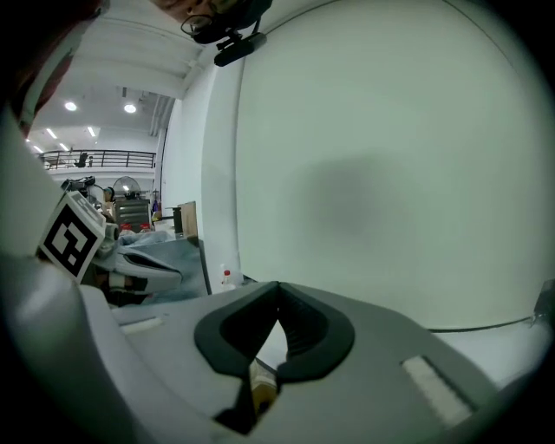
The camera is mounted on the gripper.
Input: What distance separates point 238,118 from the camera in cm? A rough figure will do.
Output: 75cm
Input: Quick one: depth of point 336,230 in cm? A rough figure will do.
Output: 45cm
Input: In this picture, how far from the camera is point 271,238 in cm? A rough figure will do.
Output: 64cm
